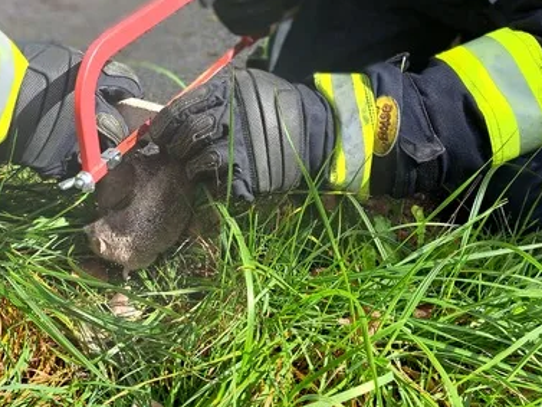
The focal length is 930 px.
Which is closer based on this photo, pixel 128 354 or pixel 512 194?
pixel 128 354

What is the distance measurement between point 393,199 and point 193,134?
0.98ft

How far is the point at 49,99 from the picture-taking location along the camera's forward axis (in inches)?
44.8

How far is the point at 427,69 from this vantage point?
116 centimetres

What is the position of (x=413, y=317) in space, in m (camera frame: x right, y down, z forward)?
(0.16, 0.13, 1.08)

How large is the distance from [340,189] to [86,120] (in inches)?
12.3

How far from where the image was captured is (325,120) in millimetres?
1106

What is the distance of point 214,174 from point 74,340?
251 mm

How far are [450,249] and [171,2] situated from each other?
0.49 metres

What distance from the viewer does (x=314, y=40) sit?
5.35ft

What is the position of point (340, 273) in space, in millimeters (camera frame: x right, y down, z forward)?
(80, 81, 1089)

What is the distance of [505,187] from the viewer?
1.23 meters

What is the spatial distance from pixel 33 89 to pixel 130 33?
0.14 meters

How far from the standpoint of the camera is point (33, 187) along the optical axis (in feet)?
3.94

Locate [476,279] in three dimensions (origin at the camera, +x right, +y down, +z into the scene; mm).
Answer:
(244, 90, 1123)

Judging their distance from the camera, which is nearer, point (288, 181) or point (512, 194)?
point (288, 181)

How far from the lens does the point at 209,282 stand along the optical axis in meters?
1.12

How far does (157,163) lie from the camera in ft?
3.67

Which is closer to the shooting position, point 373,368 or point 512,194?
point 373,368

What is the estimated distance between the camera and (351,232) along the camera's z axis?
1140 mm
